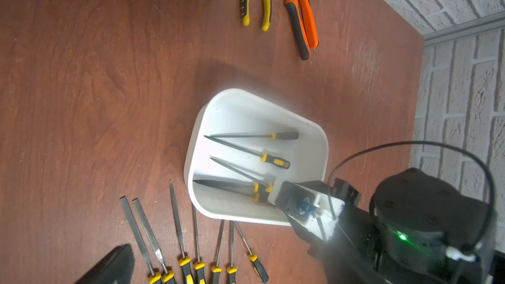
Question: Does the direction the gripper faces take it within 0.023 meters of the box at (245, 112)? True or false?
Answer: False.

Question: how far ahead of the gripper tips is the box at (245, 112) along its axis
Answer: 0.270 meters.

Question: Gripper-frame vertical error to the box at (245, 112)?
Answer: Down by 0.043 meters.

